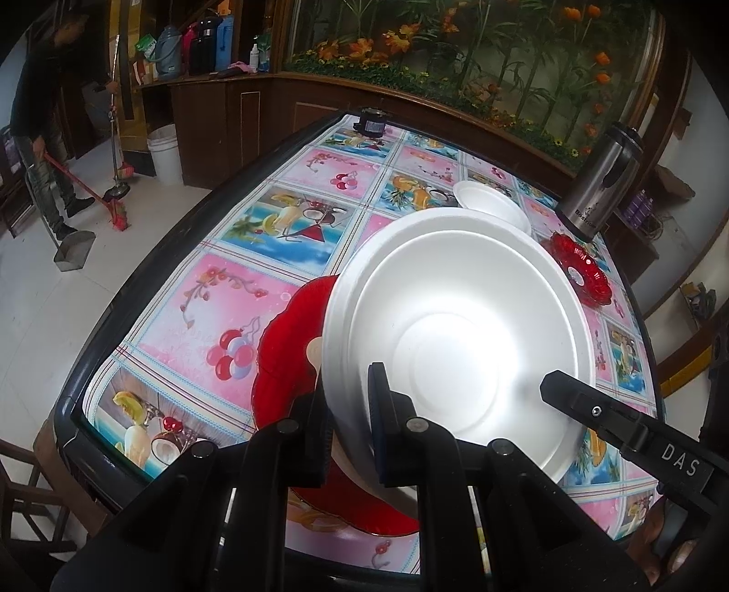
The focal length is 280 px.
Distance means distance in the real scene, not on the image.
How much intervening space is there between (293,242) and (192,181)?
1669mm

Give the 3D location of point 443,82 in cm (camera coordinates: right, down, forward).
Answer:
(43.8, -101.7, 97.5)

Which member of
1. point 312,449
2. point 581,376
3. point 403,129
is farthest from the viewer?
point 403,129

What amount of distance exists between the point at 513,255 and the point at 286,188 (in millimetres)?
313

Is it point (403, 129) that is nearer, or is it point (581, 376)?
point (581, 376)

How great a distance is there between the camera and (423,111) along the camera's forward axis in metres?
1.049

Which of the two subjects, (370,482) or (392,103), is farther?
(392,103)

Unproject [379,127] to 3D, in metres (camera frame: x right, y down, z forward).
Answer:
(0.063, -0.363, 0.516)

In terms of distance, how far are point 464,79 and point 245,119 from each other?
43.87 inches

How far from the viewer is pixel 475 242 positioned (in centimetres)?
14.1

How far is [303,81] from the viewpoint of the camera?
3.428 feet

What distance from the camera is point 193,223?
29.4 cm

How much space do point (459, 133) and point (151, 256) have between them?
4.328ft

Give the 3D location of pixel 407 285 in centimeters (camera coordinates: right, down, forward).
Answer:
(2.9, -0.7, 14.3)

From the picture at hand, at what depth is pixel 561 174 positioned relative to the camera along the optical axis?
1.020 meters

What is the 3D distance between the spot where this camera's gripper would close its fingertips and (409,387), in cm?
3.7

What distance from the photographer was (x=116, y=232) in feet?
3.909

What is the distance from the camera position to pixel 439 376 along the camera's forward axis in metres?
0.149

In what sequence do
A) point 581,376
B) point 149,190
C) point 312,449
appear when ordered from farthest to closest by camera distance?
point 149,190 > point 581,376 > point 312,449

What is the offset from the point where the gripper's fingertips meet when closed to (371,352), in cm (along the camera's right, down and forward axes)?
(1.0, -0.9, 0.2)

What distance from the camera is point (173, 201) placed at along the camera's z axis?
4.601 ft

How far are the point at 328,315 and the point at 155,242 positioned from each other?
152.4 centimetres

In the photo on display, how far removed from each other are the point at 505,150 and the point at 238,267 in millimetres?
1350

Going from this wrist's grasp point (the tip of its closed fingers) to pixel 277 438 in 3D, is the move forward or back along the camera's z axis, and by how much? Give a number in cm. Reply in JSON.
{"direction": "back", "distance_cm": 5.8}

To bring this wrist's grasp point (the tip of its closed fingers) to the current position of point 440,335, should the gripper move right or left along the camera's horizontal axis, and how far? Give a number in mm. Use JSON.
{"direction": "right", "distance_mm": 53}

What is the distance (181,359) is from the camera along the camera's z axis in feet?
0.654

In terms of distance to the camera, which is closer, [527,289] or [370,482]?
[370,482]
